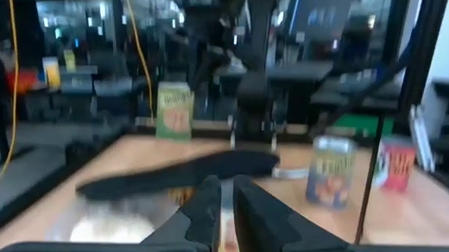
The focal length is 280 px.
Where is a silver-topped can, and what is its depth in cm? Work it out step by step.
Pixel: (335, 149)
Edge pixels: (326, 205), (336, 137)
Size in pixels = sqrt((336 - 326)**2 + (205 - 137)**2) = 69 px
Actual size ~ 11.5 cm
Depth = focal length * actual size / size in pixels = 280 * 11.5 / 69 = 46.7 cm
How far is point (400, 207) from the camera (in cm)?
45.2
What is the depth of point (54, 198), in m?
0.478
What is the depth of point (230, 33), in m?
0.466
